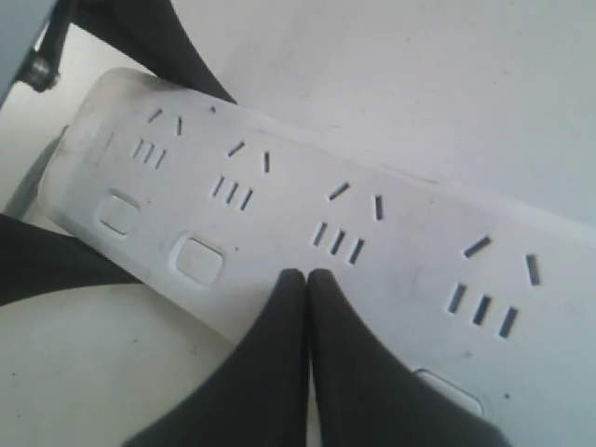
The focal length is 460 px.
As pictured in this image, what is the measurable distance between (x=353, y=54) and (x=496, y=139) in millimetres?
69

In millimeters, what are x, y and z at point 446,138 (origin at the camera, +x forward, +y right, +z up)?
(164, 53, 23)

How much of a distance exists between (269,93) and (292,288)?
0.110 m

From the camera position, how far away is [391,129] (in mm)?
173

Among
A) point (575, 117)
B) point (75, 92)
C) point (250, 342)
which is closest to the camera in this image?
point (250, 342)

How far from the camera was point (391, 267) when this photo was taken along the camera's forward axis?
121 millimetres

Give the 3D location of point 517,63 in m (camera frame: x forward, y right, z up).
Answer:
(0.163, 0.078, 0.049)

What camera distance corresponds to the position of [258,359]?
0.082m

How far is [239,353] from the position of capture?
85mm

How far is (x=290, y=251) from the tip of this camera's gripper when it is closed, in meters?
0.021

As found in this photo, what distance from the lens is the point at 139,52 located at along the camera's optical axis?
6.00 inches

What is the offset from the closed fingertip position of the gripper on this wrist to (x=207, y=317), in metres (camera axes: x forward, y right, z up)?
(0.015, -0.026, -0.002)

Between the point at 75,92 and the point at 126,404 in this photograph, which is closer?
the point at 126,404

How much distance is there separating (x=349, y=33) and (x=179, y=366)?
15.1 centimetres

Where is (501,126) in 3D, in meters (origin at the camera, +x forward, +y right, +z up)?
(0.158, 0.070, 0.026)

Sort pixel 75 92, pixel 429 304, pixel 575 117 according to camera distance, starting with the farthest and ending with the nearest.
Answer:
pixel 75 92
pixel 575 117
pixel 429 304

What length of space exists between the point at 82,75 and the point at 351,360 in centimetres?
24.0

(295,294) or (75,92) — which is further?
(75,92)

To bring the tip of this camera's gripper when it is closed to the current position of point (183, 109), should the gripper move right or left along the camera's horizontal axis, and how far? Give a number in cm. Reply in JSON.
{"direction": "left", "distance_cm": 3.8}

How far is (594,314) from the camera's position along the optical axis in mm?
104

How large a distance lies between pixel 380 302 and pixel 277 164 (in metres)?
0.051

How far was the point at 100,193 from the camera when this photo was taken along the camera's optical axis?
6.35 inches

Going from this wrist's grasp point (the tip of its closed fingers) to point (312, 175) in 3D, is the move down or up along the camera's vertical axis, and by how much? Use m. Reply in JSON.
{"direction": "up", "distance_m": 0.040}

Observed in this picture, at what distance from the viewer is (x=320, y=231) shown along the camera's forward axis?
13.0 cm

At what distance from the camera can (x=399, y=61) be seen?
0.595 feet

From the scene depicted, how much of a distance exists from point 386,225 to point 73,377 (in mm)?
151
